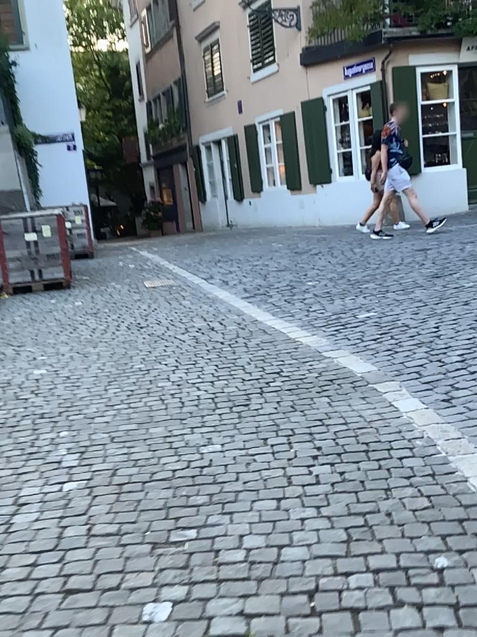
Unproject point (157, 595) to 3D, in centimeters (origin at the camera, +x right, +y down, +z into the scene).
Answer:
(-25, 86, 268)

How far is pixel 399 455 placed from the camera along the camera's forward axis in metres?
3.74

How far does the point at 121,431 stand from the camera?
443 cm

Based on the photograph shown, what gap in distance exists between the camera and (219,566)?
2.84 m

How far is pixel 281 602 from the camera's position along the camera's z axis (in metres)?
2.57

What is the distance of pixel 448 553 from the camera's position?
279 centimetres

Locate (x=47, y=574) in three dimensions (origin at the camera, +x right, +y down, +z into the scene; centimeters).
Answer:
(-63, 85, 288)

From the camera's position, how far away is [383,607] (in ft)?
8.19

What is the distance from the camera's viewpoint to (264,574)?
2.76m

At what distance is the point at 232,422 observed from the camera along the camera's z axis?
442 centimetres

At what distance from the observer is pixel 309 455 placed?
3839mm
